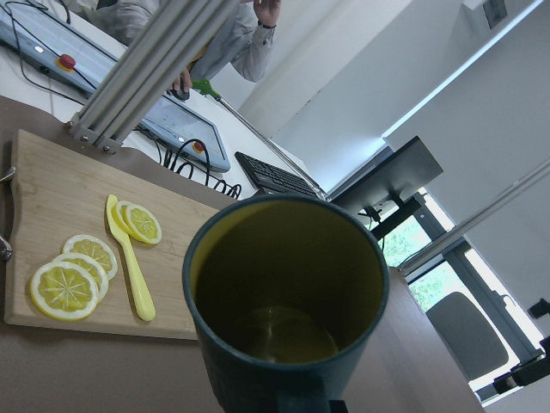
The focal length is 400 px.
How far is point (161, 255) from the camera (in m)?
0.498
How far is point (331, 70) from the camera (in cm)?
235.4
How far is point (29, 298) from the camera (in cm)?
33.3
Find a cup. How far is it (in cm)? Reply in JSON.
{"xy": [287, 292], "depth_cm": 21.8}
